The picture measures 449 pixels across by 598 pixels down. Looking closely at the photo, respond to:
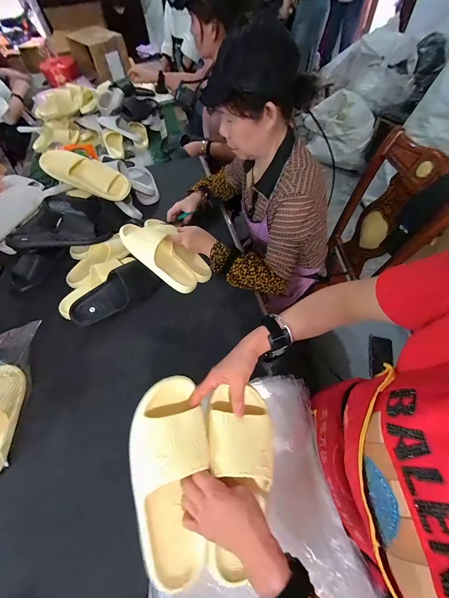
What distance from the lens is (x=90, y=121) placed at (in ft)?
4.83

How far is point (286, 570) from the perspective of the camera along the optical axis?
0.883 feet

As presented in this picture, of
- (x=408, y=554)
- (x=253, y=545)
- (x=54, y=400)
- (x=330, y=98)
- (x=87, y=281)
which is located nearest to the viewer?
(x=408, y=554)

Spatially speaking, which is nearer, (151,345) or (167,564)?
(167,564)

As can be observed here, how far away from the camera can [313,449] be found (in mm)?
475

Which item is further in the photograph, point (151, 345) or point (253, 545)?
point (151, 345)

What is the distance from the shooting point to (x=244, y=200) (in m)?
0.87

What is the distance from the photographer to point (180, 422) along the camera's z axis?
0.35m

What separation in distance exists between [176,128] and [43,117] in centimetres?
75.3

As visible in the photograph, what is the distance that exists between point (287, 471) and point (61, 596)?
42.8 cm

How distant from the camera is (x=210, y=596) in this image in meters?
0.38

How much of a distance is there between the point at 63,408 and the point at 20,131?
1.80m

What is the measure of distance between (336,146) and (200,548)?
111.88 inches

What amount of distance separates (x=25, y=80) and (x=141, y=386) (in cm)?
258.8

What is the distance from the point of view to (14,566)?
412 millimetres

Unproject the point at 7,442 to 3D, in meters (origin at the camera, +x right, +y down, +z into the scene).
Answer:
(-0.463, 0.306, 0.526)

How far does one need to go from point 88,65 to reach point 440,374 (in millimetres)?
2953

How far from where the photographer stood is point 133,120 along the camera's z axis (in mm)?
1462

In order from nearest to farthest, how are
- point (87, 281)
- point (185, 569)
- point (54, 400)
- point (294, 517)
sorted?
point (185, 569) → point (294, 517) → point (54, 400) → point (87, 281)

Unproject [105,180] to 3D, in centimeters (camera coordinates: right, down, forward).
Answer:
(-38.8, -38.6, 80.4)

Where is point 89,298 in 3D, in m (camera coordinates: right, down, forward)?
(-0.366, -0.001, 0.670)

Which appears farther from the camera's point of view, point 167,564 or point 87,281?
point 87,281

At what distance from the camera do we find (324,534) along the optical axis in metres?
0.41
